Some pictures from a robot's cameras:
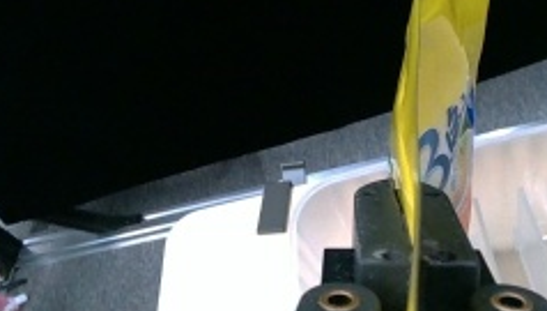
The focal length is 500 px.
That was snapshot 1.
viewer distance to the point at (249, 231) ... 363 mm
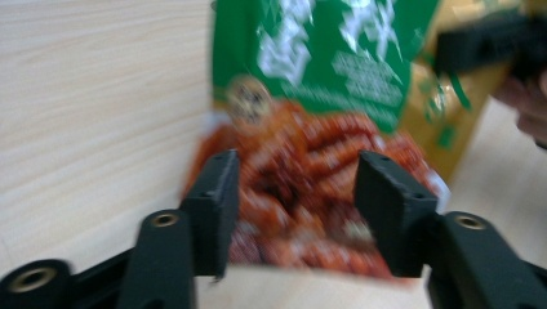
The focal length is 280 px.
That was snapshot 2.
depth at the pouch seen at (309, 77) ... 153 mm
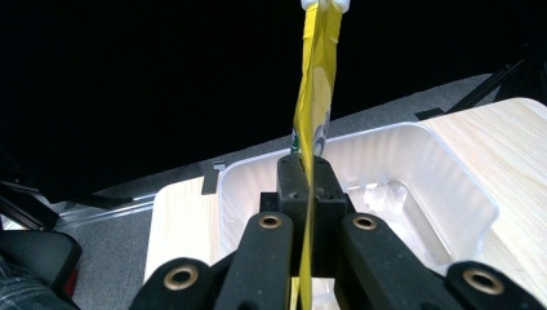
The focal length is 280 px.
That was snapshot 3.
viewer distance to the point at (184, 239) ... 359 mm
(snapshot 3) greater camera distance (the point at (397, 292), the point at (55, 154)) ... the point at (55, 154)
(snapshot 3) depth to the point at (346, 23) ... 816 mm
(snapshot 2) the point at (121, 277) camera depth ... 65 mm
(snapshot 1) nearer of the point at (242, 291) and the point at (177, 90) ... the point at (242, 291)
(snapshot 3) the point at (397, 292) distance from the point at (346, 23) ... 888 mm
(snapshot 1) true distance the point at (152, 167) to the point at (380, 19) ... 541 mm
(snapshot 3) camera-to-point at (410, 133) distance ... 313 mm
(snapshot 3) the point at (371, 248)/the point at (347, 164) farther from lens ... the point at (347, 164)
